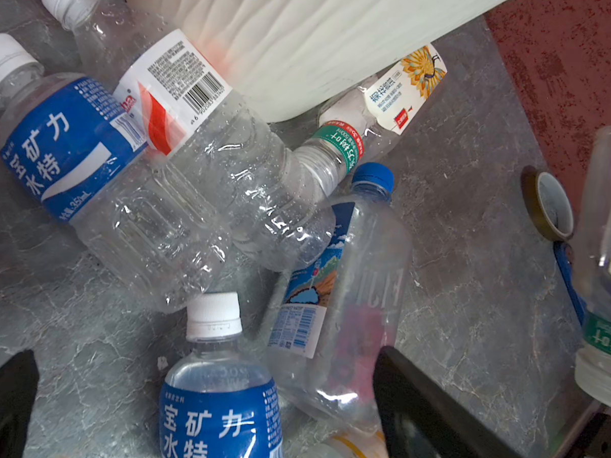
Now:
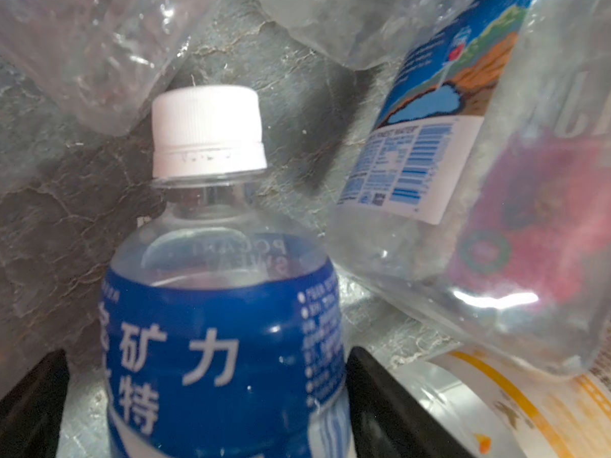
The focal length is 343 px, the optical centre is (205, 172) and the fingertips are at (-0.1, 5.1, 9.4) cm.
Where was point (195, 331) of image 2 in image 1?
[224, 411]
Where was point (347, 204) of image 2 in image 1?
[272, 346]
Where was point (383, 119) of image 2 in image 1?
[287, 299]
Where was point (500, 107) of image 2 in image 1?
[332, 303]
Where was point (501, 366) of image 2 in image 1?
[352, 438]
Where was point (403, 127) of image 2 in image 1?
[296, 306]
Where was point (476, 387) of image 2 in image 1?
[342, 452]
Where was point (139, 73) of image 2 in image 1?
[195, 292]
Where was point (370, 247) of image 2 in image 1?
[286, 371]
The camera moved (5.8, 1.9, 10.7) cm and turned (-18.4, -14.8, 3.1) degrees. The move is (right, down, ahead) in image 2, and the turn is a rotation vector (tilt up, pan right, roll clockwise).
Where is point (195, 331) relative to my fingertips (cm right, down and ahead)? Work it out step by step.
In image 1: (224, 411)
Lens distortion: small
With the camera's turn undone = (224, 411) rotated by (18.4, 14.8, -3.1) degrees = (316, 277)
Parallax in x = 316 - 195 = 121 px
Pixels from centre = 316 - 205 = 111 px
Depth = (focal length * move right - pixels from centre * move ahead) / parallax = (343 * 5.8 - 111 * 10.7) / 121 = (1989.4 - 1187.7) / 121 = 801.7 / 121 = 6.6 cm
Right of the camera ≈ -0.2 cm
Down from the camera ≈ 2.9 cm
Offset = (right, down, depth) - fingertips = (-0.2, 2.9, 6.6) - (-0.1, 5.1, 9.4) = (-0.1, -2.2, -2.8) cm
Between the fingers? no
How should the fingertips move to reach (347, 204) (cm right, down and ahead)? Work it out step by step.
In image 1: (272, 346)
Lens distortion: small, but non-square pixels can throw off triangulation
Depth ≈ 11.3 cm
Right of the camera = (x - centre x) * depth / focal length = (347 - 205) * 11.3 / 343 = 4.7 cm
Down from the camera = (y - centre y) * depth / focal length = (204 - 172) * 11.3 / 343 = 1.1 cm
Offset = (right, down, depth) - fingertips = (4.7, 1.1, 11.3) - (-0.1, 5.1, 9.4) = (4.8, -4.0, 1.9) cm
Between the fingers? no
